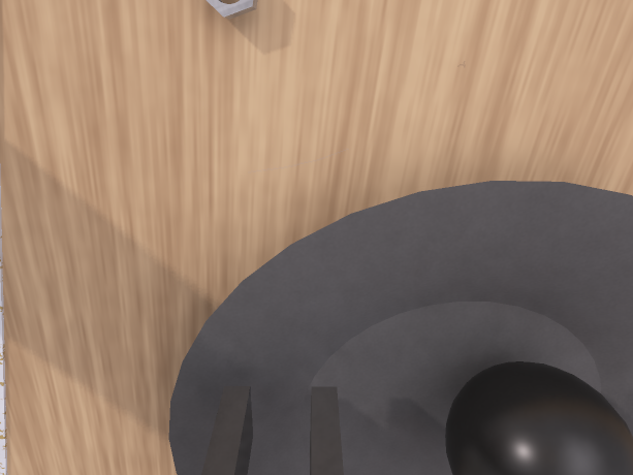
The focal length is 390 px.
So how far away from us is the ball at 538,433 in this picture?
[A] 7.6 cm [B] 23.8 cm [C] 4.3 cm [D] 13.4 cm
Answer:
A
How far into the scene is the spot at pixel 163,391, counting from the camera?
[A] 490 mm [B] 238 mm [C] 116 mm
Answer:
C
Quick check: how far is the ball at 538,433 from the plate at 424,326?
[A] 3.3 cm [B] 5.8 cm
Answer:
A
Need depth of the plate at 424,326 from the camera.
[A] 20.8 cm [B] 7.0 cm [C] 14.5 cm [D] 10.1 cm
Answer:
D
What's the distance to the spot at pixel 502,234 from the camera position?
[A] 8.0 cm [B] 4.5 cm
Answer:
A
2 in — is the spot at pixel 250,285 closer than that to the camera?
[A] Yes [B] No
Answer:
B
